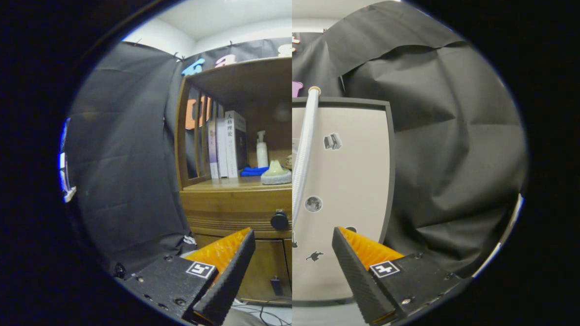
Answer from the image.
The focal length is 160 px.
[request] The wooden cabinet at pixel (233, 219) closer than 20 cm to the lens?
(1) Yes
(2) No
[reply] (2) No
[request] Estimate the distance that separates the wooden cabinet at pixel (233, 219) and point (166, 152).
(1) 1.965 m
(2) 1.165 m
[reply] (2) 1.165 m
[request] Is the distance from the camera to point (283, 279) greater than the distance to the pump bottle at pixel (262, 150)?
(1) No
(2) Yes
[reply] (1) No
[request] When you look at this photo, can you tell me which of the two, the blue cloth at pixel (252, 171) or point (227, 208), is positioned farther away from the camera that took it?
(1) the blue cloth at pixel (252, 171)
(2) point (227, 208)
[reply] (1) the blue cloth at pixel (252, 171)
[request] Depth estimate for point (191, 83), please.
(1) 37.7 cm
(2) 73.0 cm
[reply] (1) 37.7 cm
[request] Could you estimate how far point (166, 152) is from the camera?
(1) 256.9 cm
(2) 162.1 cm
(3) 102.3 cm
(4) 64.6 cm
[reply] (3) 102.3 cm
